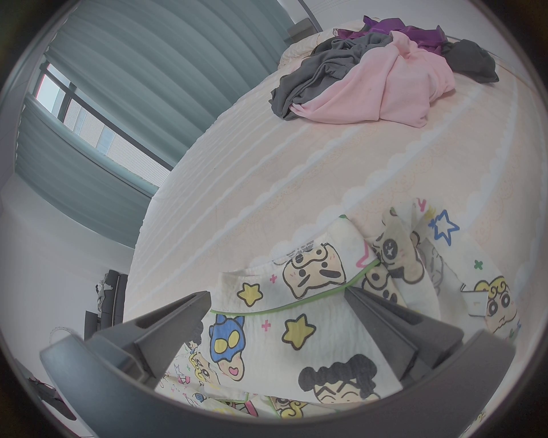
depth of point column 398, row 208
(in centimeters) 9.7 cm
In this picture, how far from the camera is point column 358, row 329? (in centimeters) 7.4 cm
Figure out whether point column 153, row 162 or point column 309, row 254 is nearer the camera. point column 309, row 254
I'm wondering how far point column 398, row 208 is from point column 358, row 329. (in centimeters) 9.4 cm
